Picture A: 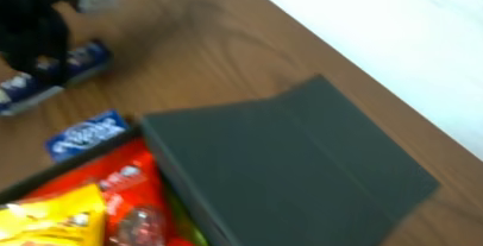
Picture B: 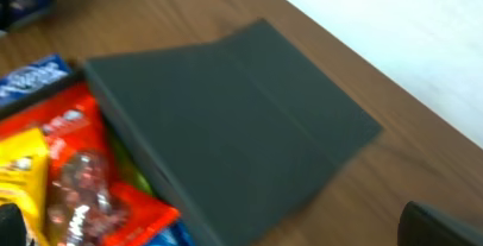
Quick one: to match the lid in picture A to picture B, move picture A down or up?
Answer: up
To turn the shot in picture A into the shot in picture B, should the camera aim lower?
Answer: yes
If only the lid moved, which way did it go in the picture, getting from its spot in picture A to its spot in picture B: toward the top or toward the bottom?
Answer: toward the top
